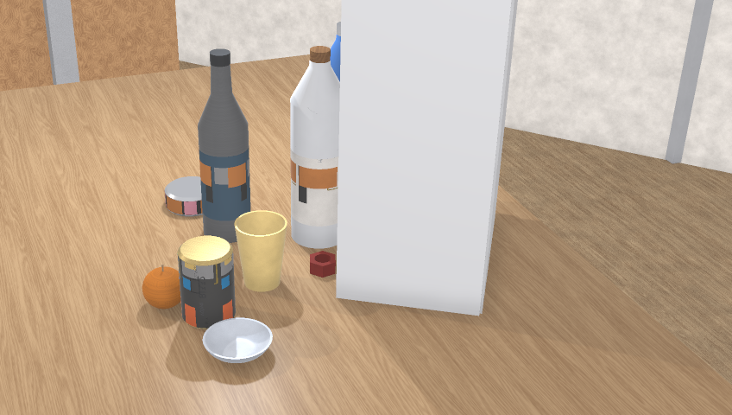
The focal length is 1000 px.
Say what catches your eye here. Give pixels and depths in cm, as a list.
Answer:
- nut [322,264]: 148.1 cm

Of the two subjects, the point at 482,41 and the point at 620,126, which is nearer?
the point at 482,41

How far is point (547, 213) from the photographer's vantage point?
3355mm

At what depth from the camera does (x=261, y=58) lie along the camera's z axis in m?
4.32

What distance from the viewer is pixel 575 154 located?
12.362ft

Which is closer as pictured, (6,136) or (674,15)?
(6,136)

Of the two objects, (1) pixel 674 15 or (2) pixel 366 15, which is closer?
(2) pixel 366 15

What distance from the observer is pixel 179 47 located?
448.2cm

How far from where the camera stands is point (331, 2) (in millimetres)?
4057

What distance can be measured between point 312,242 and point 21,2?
1.66 m

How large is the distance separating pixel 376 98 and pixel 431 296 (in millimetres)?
304

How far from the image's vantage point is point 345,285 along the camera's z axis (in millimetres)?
1427

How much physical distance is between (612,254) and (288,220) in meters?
1.75

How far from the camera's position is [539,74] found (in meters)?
3.81

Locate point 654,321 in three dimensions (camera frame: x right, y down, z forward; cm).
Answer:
(40.9, 16.1, 141.3)

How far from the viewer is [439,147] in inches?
51.15

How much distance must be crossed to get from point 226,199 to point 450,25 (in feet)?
1.61

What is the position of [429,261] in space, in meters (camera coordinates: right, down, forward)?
(0.088, 0.075, 1.384)
